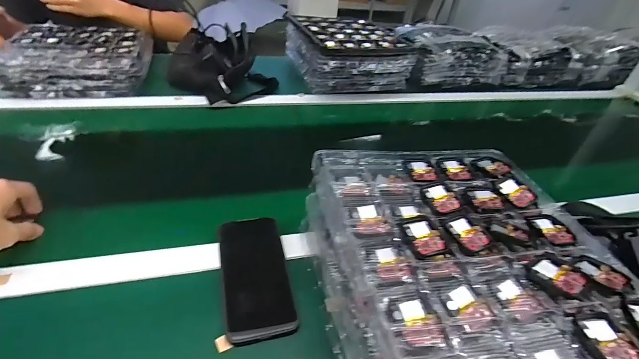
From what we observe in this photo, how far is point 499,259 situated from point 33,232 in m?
0.53

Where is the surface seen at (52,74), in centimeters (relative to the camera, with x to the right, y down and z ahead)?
(-53.8, -21.2, 66.9)

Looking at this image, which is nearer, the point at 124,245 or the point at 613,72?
the point at 124,245

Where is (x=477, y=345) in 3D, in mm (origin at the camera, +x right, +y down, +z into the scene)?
(122, 128, 256)

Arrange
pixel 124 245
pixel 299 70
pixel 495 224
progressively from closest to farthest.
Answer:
pixel 495 224, pixel 124 245, pixel 299 70

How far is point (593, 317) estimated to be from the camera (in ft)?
0.89

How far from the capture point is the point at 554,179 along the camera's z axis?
1305 millimetres

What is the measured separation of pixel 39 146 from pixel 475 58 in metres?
1.10

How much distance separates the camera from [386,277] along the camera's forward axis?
286 millimetres

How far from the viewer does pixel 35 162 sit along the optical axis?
730mm

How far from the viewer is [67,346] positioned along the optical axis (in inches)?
12.55

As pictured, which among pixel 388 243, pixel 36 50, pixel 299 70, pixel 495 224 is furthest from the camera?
pixel 299 70

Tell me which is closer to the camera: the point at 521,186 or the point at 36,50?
the point at 521,186

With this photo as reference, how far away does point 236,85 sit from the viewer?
0.80 m

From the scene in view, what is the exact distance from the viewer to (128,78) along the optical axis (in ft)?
2.36

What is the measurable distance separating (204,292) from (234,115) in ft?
1.87

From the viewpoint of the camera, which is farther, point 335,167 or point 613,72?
point 613,72

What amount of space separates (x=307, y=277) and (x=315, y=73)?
0.55 meters

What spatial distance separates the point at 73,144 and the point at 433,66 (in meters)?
0.92

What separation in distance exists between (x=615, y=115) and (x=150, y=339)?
1.54 m

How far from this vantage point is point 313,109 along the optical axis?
904mm

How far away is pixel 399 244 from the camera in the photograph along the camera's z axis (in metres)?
0.32

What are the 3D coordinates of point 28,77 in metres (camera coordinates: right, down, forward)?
(-0.581, -0.203, 0.662)
